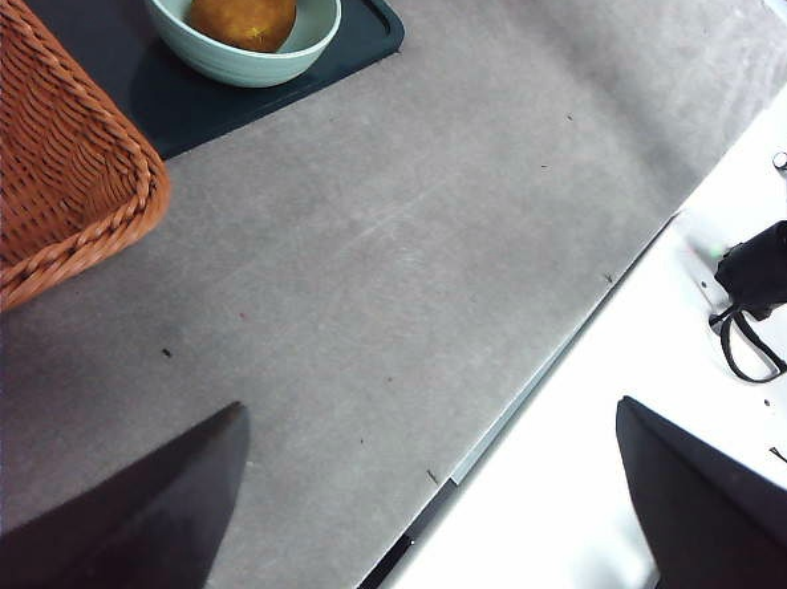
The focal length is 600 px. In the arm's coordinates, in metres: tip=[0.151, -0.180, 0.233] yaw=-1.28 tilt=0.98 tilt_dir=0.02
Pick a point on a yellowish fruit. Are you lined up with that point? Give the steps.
Yellowish fruit: pixel (240, 5)
Where the gripper would land if lowered vertically: (276, 557)
Gap right in the picture ≈ -0.073 m
Gap up in the picture ≈ 0.296 m
Picture right, in the arm's axes = (cos(yaw), sin(yaw)) = (cos(-1.28), sin(-1.28)) = (0.287, -0.958)
Picture up, in the arm's axes = (-sin(yaw), cos(yaw)) = (0.958, 0.287)
Move = gap right × picture right + gap up × picture up = -0.073 × (0.287, -0.958) + 0.296 × (0.958, 0.287) = (0.263, 0.155) m
New position = tip + move = (0.151, -0.180) + (0.263, 0.155) = (0.414, -0.025) m
Distance to move = √(0.263² + 0.155²) = 0.305 m
Lined up (within 0.02 m)? 0.305 ≥ 0.02, so no
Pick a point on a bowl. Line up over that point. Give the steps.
Bowl: pixel (226, 65)
Where the gripper would land if lowered vertically: (276, 557)
Gap right in the picture ≈ -0.074 m
Gap up in the picture ≈ 0.260 m
Picture right, in the arm's axes = (cos(yaw), sin(yaw)) = (cos(-1.28), sin(-1.28)) = (0.287, -0.958)
Picture up, in the arm's axes = (-sin(yaw), cos(yaw)) = (0.958, 0.287)
Move = gap right × picture right + gap up × picture up = -0.074 × (0.287, -0.958) + 0.260 × (0.958, 0.287) = (0.228, 0.146) m
New position = tip + move = (0.151, -0.180) + (0.228, 0.146) = (0.379, -0.034) m
Distance to move = √(0.228² + 0.146²) = 0.271 m
Lined up before the move (within 0.02 m)? 0.271 ≥ 0.02, so no
